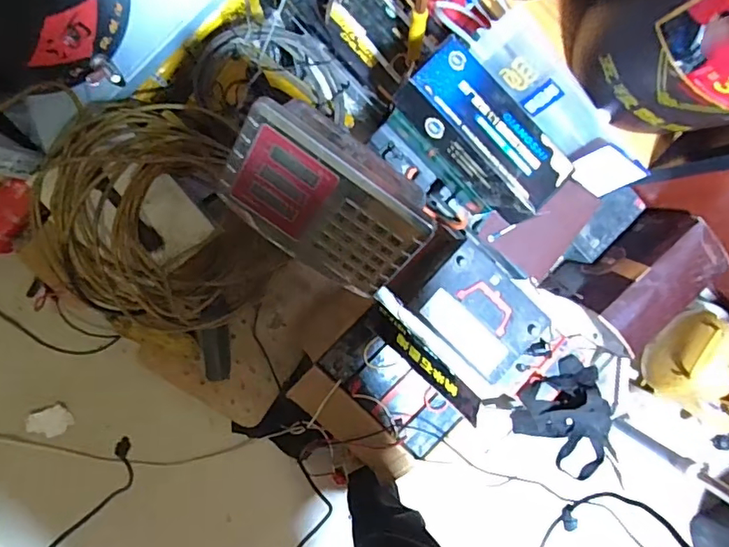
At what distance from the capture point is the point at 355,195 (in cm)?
58.3

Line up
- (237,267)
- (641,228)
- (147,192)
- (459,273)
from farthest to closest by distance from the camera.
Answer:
1. (641,228)
2. (237,267)
3. (459,273)
4. (147,192)

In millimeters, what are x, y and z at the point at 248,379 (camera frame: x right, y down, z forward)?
(-257, 235, 1158)

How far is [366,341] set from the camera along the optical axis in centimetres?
106.9

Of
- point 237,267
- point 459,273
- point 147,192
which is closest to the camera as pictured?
point 147,192

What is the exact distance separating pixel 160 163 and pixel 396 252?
0.473 metres

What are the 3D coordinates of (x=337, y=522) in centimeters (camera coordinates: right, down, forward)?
(-6.8, 63.2, 132.9)

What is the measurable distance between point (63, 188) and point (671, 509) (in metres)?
1.641

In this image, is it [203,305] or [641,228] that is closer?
[203,305]

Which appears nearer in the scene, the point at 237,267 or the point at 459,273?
the point at 459,273

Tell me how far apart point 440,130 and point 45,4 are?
63.3 cm

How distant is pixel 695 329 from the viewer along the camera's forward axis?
3.771ft

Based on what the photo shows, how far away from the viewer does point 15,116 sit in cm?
87.7

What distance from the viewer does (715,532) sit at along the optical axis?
1263 millimetres

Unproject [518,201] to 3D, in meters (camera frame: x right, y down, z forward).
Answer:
(0.262, -0.122, 0.886)

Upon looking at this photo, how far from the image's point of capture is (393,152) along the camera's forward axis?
106.4 cm

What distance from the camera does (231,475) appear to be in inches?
49.82

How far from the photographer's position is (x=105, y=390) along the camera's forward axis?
121.3 centimetres

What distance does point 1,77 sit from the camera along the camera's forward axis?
81.5 cm

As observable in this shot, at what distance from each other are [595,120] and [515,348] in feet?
1.405

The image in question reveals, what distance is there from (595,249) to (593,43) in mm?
475

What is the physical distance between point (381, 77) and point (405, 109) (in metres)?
0.174
